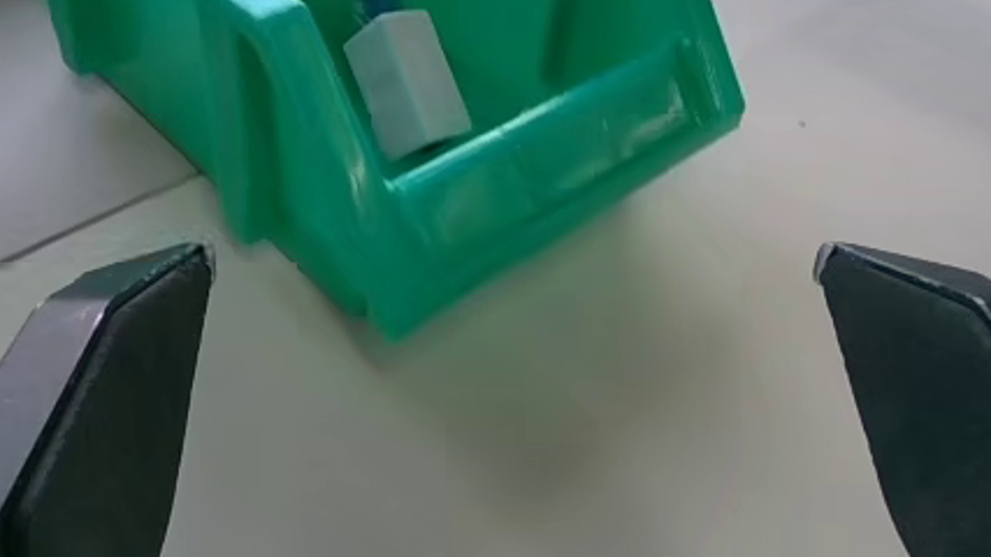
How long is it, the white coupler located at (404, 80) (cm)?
about 3.8 centimeters
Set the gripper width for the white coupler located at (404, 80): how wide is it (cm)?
about 2.4 centimeters
